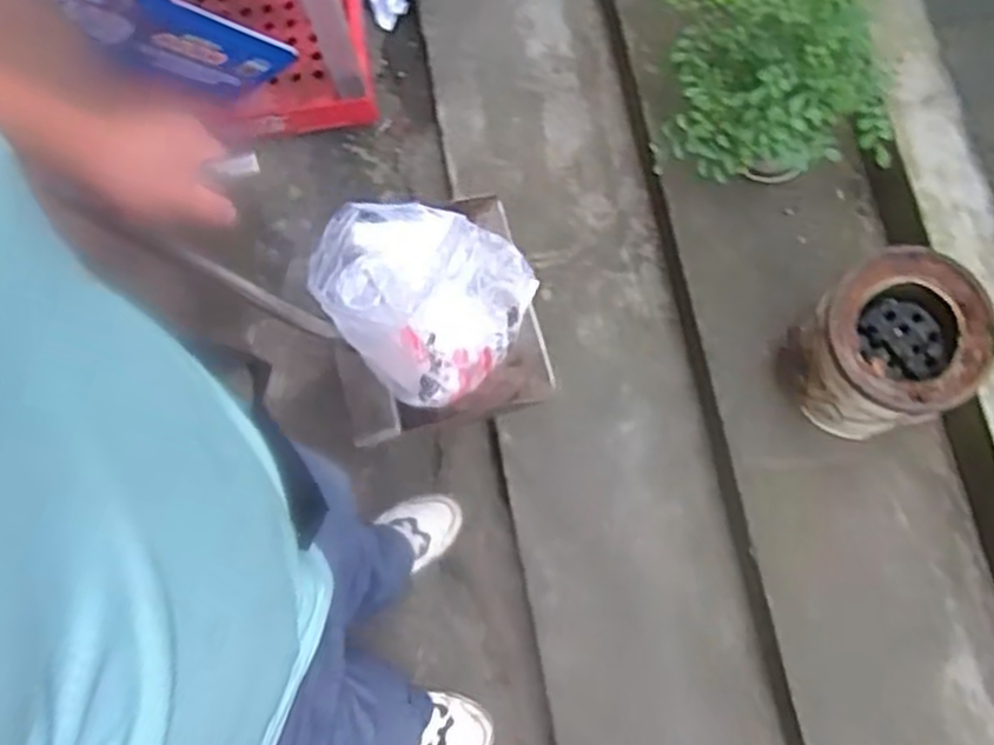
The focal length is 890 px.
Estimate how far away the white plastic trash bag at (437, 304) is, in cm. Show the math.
Edge pixels: (316, 245), (510, 346)
Real size ≈ 25.5 cm
Size in pixels = √((510 − 316)² + (346 − 245)²) = 219 px
Distance from the camera = focal length × real size / size in pixels = 890 × 25.5 / 219 = 103.6 cm
